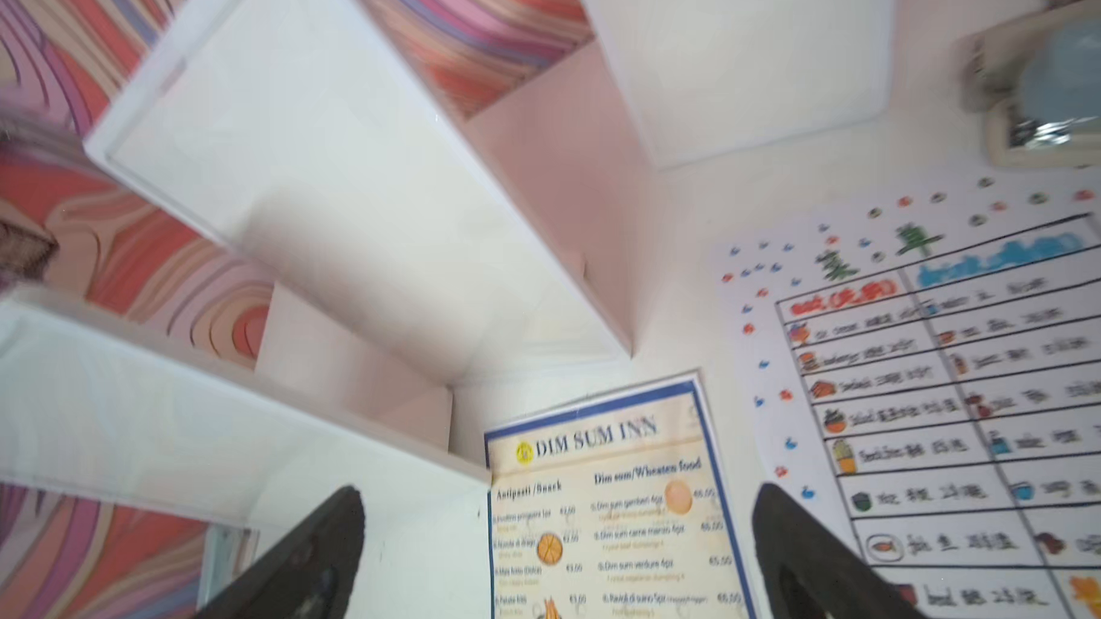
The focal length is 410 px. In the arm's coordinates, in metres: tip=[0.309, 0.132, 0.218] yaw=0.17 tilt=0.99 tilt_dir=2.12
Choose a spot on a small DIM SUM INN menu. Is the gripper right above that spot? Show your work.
Small DIM SUM INN menu: pixel (614, 544)
Where the gripper would land: (725, 488)
Gap right in the image: about -0.081 m
Gap up in the image: about -0.036 m
Image right, in the arm's axes = (cos(yaw), sin(yaw)) = (cos(0.17), sin(0.17)) = (0.986, 0.169)
Image up, in the arm's axes = (-sin(yaw), cos(yaw)) = (-0.169, 0.986)
Move = gap right * image right + gap up * image up = -0.081 * (0.986, 0.169) + (-0.036) * (-0.169, 0.986) = (-0.074, -0.049) m
Target = tip + move = (0.309, 0.132) + (-0.074, -0.049) = (0.235, 0.083) m
Distance to move = sqrt((-0.074)^2 + (-0.049)^2) = 0.089 m
Lined up (within 0.02 m)? 0.089 >= 0.02, so no
